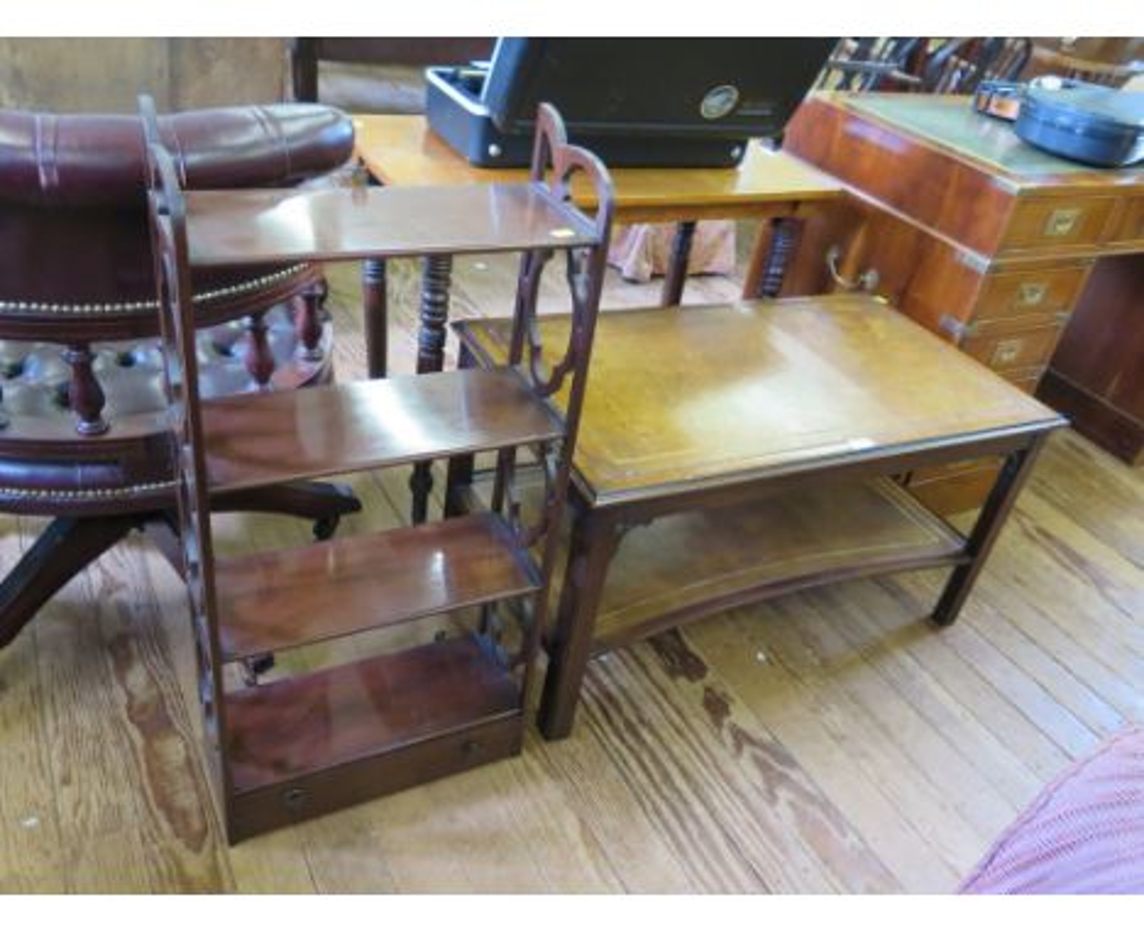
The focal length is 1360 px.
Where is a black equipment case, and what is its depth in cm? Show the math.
Position in the image: (627, 99)
Endpoints: (426, 108), (812, 79)
Apparent size = √((812 − 426)² + (108 − 79)²) = 387 px
Real size ≈ 51.5 cm
Depth = focal length × real size ÷ apparent size = 1360 × 51.5 ÷ 387 = 181.0 cm
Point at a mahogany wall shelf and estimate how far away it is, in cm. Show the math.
Position in the image: (377, 431)
Endpoints: (333, 805), (414, 189)
Apparent size = √((414 − 333)² + (805 − 189)²) = 621 px
Real size ≈ 72.3 cm
Depth = focal length × real size ÷ apparent size = 1360 × 72.3 ÷ 621 = 158.3 cm
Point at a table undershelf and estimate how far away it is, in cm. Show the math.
Position in the image: (761, 553)
Endpoints: (556, 597), (947, 524)
Apparent size = √((947 − 556)² + (597 − 524)²) = 398 px
Real size ≈ 58.7 cm
Depth = focal length × real size ÷ apparent size = 1360 × 58.7 ÷ 398 = 200.6 cm
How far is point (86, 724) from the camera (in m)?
1.768
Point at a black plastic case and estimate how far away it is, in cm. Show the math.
Position in the image: (517, 145)
Endpoints: (426, 111), (737, 165)
Apparent size = √((737 − 426)² + (165 − 111)²) = 316 px
Real size ≈ 43.0 cm
Depth = focal length × real size ÷ apparent size = 1360 × 43.0 ÷ 316 = 185.1 cm
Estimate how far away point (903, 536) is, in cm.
209.0
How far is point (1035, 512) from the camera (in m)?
2.499
